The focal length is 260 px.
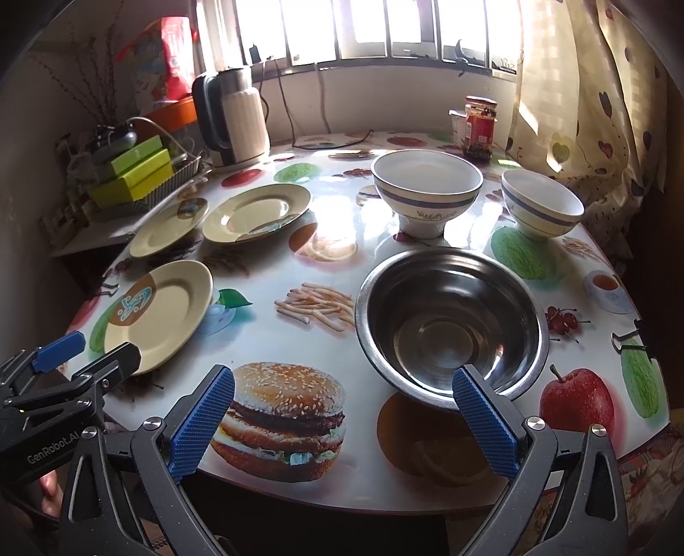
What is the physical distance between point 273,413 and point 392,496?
0.09 meters

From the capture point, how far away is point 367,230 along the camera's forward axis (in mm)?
283

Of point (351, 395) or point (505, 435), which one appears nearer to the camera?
point (505, 435)

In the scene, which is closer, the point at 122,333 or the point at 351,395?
the point at 351,395

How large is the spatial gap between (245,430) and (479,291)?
19.6cm

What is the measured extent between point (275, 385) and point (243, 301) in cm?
9.2

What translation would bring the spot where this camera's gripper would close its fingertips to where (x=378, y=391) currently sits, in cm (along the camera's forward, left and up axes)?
(3.1, -2.3, -2.9)

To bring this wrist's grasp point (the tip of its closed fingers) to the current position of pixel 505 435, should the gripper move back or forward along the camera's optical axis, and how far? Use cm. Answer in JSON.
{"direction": "back", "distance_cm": 6.9}

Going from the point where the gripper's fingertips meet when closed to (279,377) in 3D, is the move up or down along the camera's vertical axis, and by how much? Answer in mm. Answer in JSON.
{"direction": "down", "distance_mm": 25}

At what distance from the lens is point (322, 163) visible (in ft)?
1.49

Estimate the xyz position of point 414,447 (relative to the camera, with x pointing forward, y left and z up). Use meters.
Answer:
(0.130, -0.043, -0.092)

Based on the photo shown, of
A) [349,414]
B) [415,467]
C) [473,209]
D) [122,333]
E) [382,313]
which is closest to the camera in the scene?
[415,467]

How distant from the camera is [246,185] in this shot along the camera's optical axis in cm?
42.2

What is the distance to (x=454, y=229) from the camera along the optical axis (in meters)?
0.27

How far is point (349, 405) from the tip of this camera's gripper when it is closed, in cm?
4.5

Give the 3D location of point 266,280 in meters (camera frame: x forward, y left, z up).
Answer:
(0.243, 0.071, 0.009)

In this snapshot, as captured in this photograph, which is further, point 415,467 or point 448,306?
point 448,306

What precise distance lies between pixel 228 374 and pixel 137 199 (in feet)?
1.93

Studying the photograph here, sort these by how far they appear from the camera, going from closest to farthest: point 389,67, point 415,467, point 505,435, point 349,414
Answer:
point 505,435
point 415,467
point 349,414
point 389,67

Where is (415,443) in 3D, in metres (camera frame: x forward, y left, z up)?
(0.132, -0.044, -0.091)

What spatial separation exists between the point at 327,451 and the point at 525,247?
282 mm

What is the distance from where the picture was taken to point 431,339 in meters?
0.18

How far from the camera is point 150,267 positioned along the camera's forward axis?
29.1 centimetres

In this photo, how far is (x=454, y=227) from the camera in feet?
0.90

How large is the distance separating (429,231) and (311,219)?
0.14m

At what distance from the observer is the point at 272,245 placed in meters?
0.28

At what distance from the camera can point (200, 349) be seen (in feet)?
0.64
